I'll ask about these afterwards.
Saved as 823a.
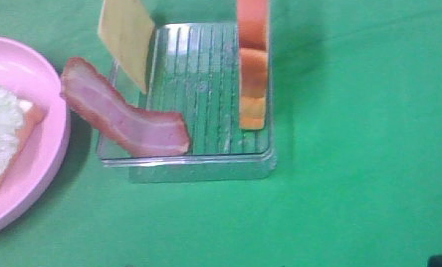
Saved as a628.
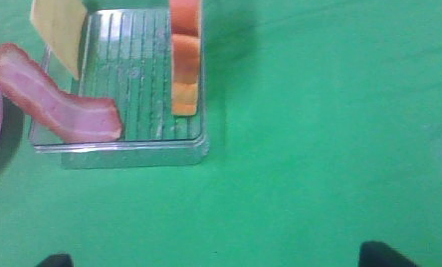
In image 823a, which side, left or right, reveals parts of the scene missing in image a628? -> left
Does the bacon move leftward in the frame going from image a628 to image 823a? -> no
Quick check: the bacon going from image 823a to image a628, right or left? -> left
